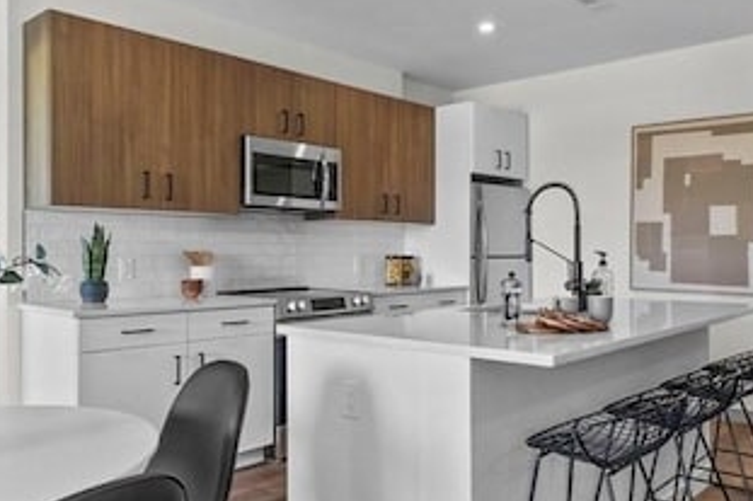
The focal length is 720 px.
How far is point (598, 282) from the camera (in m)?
2.567
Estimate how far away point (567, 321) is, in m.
2.283
